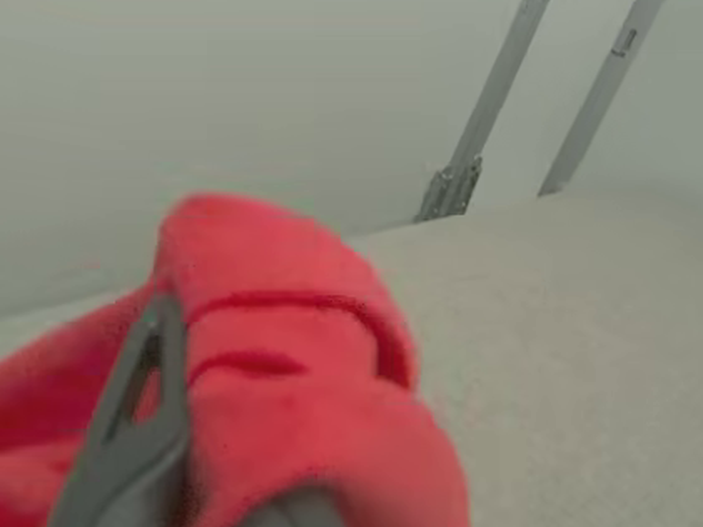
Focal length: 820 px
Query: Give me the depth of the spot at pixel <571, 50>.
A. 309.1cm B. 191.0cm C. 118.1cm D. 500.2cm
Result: C.
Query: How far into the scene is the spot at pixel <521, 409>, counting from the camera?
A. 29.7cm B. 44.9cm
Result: B.
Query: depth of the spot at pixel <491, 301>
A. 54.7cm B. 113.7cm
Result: A.
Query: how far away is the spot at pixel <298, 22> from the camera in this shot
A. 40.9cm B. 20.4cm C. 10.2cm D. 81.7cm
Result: D.
